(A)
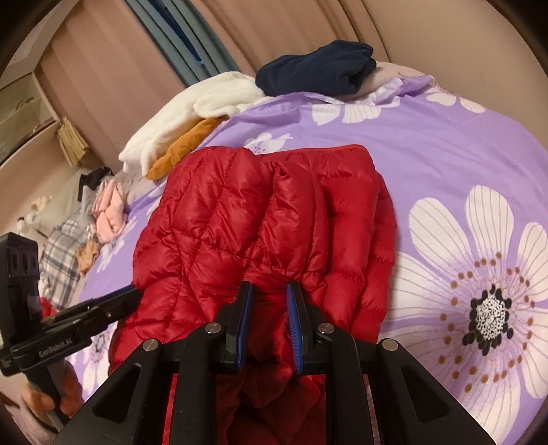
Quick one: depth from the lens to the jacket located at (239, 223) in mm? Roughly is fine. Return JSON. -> {"result_mm": 125}
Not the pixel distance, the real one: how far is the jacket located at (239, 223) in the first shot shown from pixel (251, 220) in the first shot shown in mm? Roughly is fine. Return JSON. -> {"result_mm": 7}
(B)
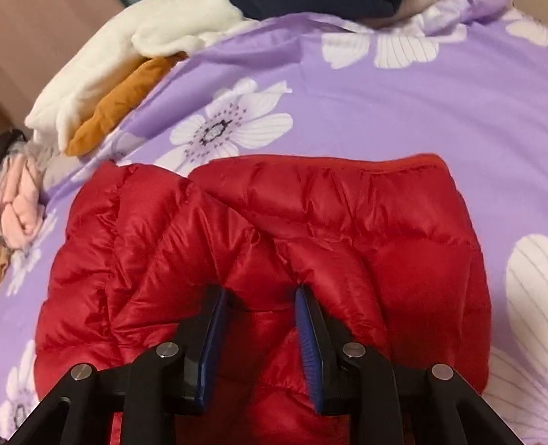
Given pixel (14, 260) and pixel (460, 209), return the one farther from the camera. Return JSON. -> {"result": "pixel (14, 260)"}
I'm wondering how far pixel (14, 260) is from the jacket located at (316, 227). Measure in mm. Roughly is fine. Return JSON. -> {"result_mm": 842}
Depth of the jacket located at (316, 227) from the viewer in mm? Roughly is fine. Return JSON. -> {"result_mm": 130}
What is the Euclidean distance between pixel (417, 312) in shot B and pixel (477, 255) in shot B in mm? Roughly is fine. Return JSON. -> {"result_mm": 39}
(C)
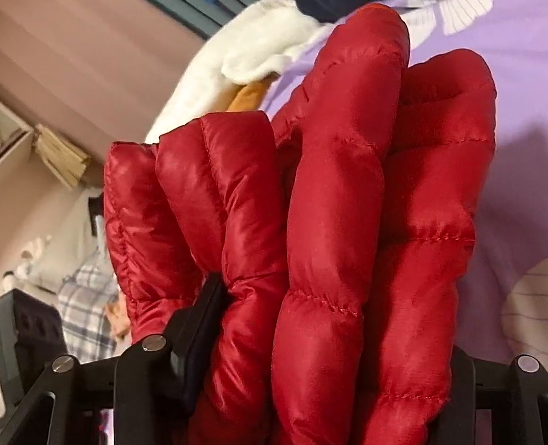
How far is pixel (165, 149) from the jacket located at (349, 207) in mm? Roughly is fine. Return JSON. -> {"result_mm": 71}
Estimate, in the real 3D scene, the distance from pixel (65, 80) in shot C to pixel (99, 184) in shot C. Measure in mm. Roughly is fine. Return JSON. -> {"result_mm": 602}
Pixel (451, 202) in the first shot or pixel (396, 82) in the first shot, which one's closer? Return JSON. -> {"result": "pixel (451, 202) in the first shot"}
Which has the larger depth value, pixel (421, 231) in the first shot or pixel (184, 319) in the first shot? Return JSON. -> {"result": "pixel (421, 231) in the first shot"}
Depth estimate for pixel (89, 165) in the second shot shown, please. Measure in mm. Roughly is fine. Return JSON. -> {"result_mm": 498}
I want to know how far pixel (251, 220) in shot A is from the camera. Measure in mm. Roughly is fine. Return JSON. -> {"result_mm": 126}
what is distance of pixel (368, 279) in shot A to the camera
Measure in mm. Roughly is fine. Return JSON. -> {"result_mm": 121}
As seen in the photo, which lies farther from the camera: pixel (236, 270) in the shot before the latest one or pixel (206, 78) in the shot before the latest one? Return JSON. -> {"result": "pixel (206, 78) in the shot before the latest one"}
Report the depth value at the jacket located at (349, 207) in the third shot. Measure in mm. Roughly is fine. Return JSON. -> {"result_mm": 71}
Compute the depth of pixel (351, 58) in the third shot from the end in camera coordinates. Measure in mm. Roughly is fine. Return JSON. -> {"result_mm": 316}
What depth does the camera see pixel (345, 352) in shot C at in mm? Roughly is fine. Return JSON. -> {"result_mm": 67}
